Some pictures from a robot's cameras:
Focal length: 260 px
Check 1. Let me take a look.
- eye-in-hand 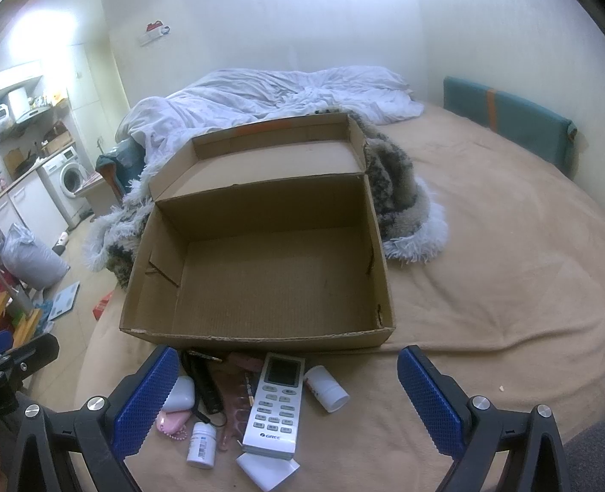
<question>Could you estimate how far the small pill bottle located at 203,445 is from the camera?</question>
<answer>0.183 metres from the camera.</answer>
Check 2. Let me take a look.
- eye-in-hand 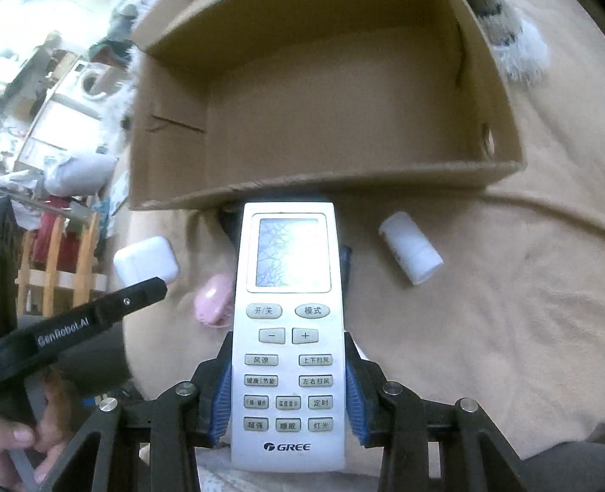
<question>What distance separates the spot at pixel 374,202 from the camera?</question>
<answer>Its depth is about 0.197 metres.</answer>
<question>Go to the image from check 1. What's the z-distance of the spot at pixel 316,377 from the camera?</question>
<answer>Estimated at 0.241 metres.</answer>
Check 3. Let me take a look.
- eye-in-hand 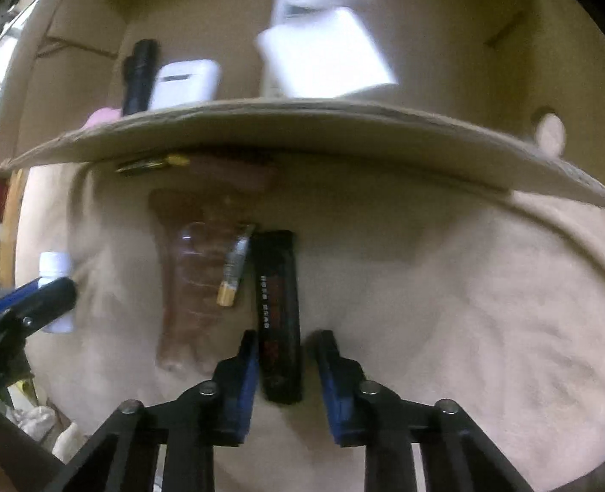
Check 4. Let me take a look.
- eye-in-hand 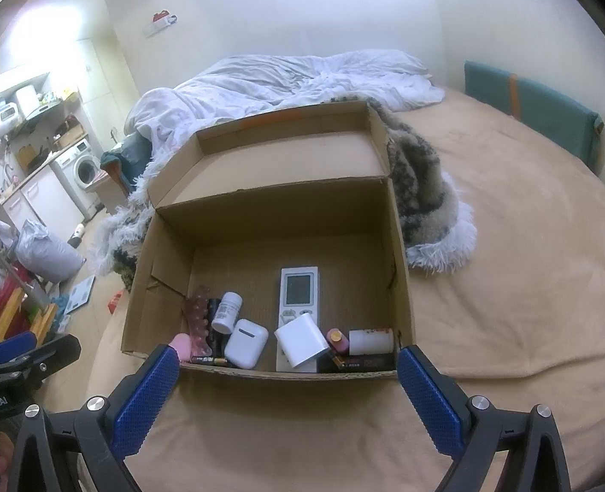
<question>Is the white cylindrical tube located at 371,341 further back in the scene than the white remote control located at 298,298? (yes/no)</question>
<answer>No</answer>
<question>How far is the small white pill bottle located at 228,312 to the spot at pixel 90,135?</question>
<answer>approx 3.313 metres</answer>
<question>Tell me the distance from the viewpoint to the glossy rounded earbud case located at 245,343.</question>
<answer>The glossy rounded earbud case located at 245,343 sits about 0.278 metres away.</answer>
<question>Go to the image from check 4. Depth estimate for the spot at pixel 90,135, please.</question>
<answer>It's roughly 2.124 metres from the lens.</answer>
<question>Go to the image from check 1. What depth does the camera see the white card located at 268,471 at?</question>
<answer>0.158 metres, roughly.</answer>
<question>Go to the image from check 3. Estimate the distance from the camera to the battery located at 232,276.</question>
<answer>It's 0.121 metres away.</answer>
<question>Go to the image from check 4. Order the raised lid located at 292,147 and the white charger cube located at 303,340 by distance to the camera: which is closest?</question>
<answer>The white charger cube is nearer the lens.</answer>
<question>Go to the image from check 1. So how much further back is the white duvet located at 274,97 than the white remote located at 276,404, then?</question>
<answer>By about 1.116 metres.</answer>
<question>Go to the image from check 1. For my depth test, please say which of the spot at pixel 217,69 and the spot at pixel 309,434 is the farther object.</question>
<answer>The spot at pixel 217,69, I'd say.</answer>
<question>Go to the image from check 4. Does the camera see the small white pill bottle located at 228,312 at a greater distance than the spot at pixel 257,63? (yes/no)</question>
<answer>No</answer>
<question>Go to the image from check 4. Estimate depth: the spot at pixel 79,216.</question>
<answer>Roughly 2.035 metres from the viewpoint.</answer>
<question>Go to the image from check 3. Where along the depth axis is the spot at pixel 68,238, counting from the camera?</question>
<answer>Its depth is about 0.145 metres.</answer>
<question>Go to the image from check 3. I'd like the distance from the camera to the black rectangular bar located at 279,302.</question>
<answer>Depth: 0.108 metres.</answer>
